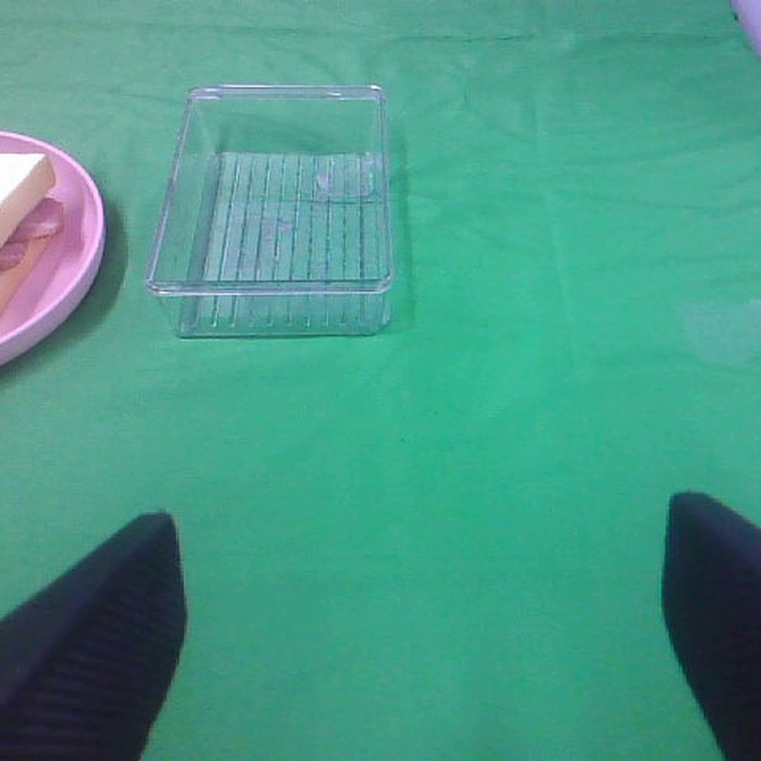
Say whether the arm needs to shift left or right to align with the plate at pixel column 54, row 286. left
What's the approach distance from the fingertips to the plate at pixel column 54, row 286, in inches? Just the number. 13.9
